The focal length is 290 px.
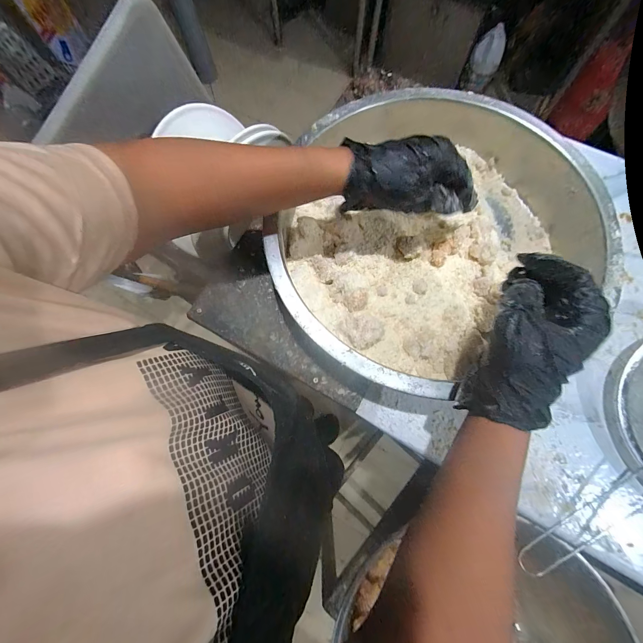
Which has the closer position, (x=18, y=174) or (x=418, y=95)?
(x=18, y=174)

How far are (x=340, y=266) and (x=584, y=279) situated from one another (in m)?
0.22

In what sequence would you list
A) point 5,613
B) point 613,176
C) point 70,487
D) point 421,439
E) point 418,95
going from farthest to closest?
point 613,176
point 418,95
point 421,439
point 70,487
point 5,613

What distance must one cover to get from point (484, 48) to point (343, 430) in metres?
2.06

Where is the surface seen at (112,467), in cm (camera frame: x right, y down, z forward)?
(-10.6, 7.3, 14.5)

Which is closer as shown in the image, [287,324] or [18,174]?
[18,174]

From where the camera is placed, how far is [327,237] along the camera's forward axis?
36.1 cm

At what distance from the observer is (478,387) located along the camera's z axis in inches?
8.63

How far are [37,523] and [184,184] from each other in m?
0.24

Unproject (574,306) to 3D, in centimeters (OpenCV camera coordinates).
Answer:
(18.4, -1.1, 21.0)

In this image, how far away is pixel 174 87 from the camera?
480 millimetres

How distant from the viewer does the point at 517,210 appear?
40.1 cm

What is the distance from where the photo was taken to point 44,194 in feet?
0.58

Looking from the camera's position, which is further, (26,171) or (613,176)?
(613,176)

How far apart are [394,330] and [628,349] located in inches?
11.45

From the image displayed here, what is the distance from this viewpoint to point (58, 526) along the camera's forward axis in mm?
126

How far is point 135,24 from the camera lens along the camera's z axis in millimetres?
370

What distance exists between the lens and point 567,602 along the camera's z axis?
0.34 m

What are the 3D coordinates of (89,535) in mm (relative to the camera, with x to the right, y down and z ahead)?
(-106, 98, 131)

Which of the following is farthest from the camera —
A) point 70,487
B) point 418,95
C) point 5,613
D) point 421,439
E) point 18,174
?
point 418,95

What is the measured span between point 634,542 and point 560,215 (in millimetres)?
363

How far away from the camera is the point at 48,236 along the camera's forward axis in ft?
0.60
